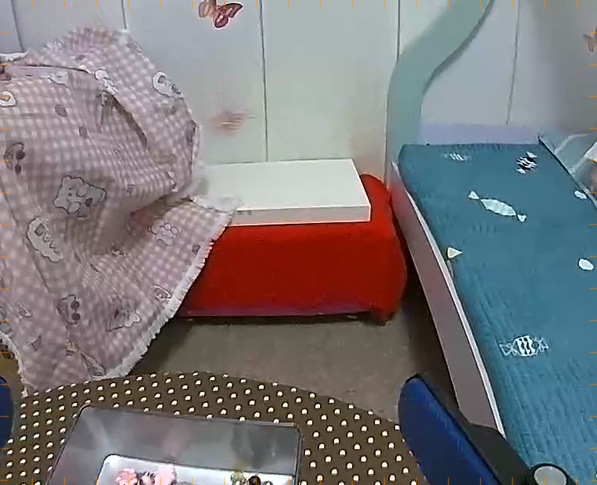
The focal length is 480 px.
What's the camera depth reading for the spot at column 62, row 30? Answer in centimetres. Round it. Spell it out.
one hundred twenty-one centimetres
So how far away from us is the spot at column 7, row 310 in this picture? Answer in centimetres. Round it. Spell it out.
seventy-seven centimetres
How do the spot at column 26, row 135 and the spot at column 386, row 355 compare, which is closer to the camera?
the spot at column 26, row 135
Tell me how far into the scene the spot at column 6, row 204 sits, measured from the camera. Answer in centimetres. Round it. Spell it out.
sixty-eight centimetres
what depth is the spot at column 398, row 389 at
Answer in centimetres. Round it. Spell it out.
one hundred twenty-four centimetres
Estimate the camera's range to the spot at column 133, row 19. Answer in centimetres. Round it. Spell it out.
one hundred twenty-three centimetres
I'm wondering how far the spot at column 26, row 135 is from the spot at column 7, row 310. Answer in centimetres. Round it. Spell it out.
thirty-three centimetres
